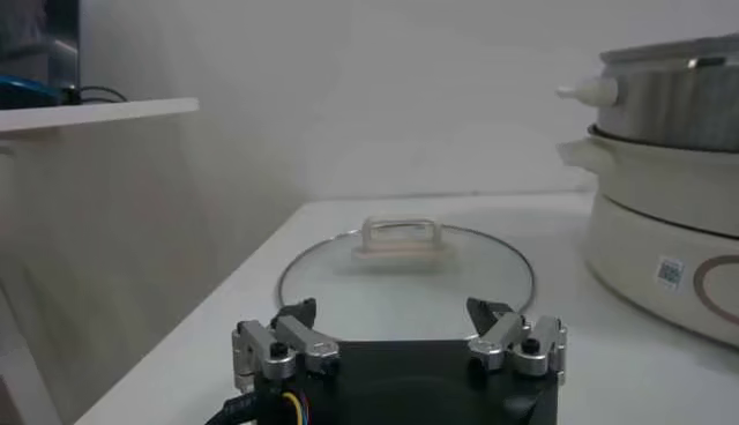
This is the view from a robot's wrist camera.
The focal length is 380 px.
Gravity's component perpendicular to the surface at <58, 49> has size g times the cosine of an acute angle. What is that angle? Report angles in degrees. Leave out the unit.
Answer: 70
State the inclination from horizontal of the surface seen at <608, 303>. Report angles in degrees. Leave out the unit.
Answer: 0
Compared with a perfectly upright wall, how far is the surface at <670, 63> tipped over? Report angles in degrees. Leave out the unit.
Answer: 3
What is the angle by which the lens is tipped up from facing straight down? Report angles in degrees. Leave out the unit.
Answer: 72
